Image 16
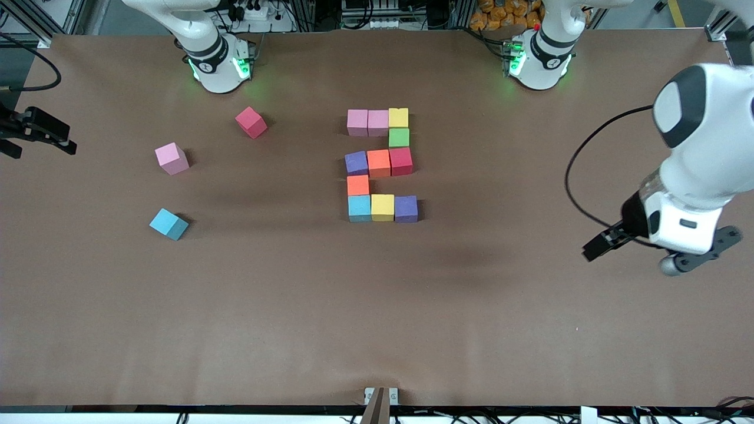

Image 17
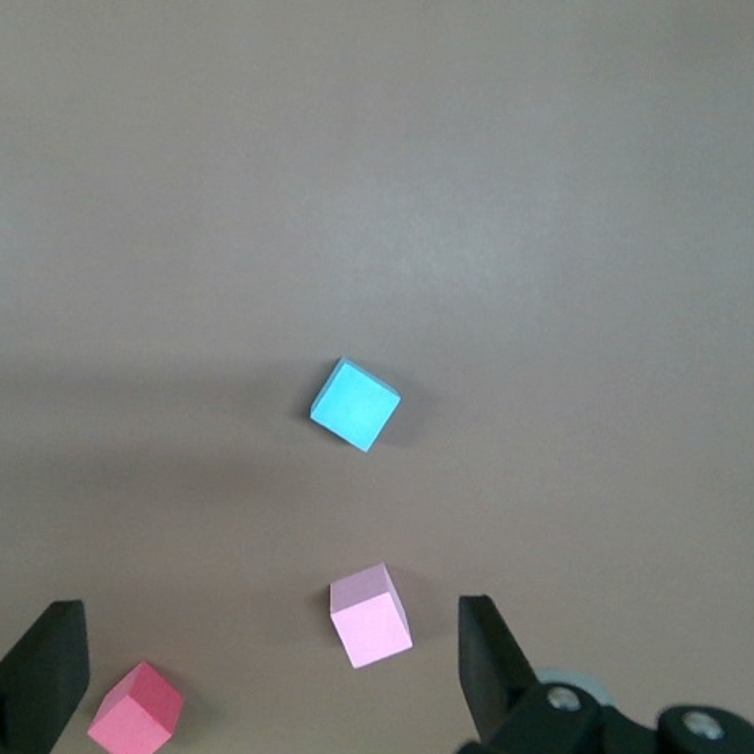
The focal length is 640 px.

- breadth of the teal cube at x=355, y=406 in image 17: 6.7 centimetres.
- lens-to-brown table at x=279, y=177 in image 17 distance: 59.8 centimetres.
